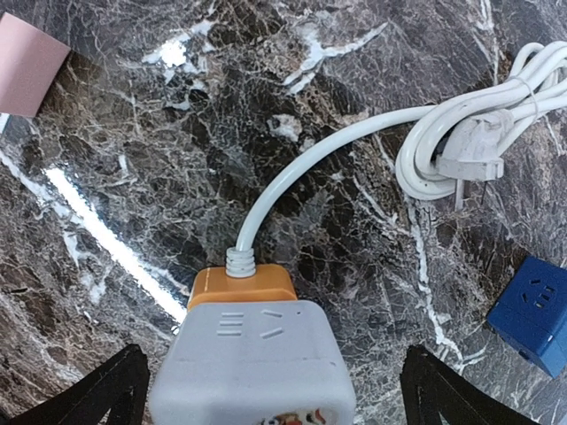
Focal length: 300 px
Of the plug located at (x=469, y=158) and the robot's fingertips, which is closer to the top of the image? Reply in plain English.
The plug located at (x=469, y=158) is closer to the top edge than the robot's fingertips.
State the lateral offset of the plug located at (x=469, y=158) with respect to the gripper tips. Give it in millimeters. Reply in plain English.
Relative to the jaws, the side-to-side position of the plug located at (x=469, y=158) is 85 millimeters right.
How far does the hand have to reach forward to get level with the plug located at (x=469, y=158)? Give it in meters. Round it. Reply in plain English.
The gripper's remaining advance to be level with the plug located at (x=469, y=158) is 0.05 meters.
